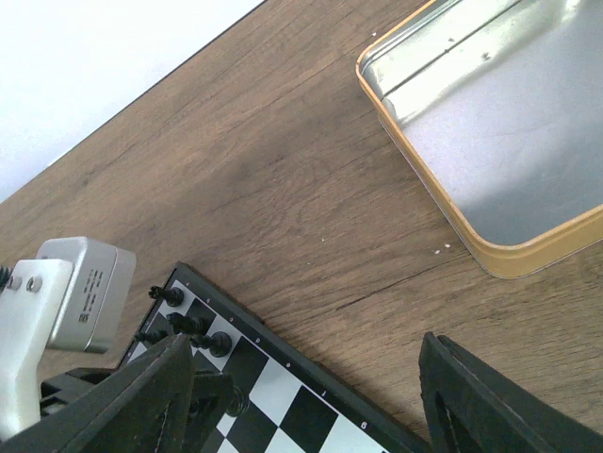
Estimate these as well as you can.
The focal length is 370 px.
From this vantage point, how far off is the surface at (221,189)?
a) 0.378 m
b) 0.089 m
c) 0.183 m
a)
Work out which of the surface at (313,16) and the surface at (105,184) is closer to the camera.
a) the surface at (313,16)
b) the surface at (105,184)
a)
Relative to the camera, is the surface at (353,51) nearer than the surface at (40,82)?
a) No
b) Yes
b)
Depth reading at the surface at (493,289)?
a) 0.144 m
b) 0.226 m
b)
